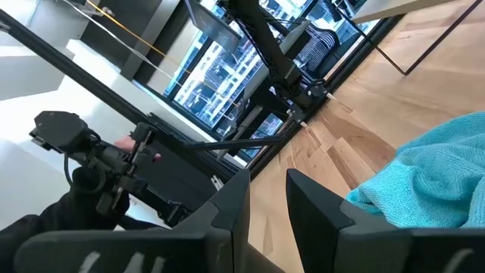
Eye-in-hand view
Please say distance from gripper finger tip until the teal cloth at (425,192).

19.3 centimetres

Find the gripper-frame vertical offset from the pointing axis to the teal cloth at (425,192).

down 7.0 centimetres

